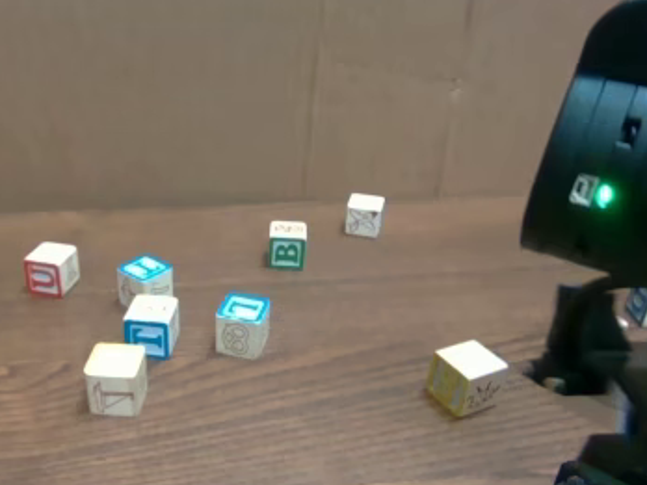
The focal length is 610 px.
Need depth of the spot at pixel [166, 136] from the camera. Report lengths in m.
Approx. 0.598 m.

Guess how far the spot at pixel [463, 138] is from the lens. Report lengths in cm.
Approx. 67.2 cm.

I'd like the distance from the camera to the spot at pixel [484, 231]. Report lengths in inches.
Approx. 24.1 in.

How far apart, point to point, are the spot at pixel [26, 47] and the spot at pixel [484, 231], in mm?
Approx. 466 mm.

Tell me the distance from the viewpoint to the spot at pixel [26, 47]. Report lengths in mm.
Approx. 537 mm.

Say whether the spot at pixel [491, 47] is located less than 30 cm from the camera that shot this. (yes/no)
No.

